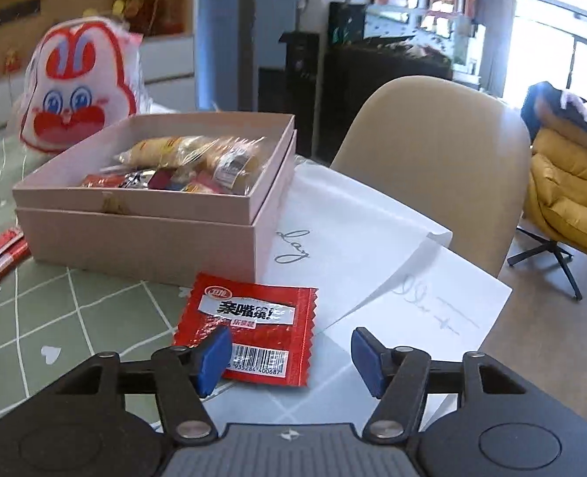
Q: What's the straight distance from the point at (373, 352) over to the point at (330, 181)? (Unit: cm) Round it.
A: 25
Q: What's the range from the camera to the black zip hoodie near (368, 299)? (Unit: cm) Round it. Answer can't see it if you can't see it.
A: can't see it
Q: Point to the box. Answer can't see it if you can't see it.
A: (133, 240)
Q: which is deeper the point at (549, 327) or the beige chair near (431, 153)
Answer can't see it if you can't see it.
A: point at (549, 327)
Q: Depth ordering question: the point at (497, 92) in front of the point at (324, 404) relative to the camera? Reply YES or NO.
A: NO.
